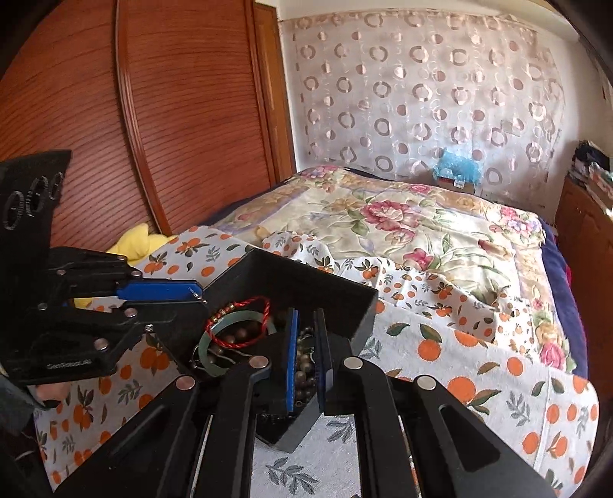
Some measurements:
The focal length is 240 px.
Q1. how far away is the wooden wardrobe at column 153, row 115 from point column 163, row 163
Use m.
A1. 0.206 m.

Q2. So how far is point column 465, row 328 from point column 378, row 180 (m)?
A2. 1.003 m.

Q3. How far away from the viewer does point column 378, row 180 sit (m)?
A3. 1.237 m.

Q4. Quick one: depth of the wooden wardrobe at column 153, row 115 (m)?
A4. 0.626 m.

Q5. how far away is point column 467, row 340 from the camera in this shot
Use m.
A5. 0.168 m.

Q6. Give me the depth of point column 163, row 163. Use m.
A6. 0.744 m.

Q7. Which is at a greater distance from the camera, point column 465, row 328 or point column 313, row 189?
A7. Point column 313, row 189.

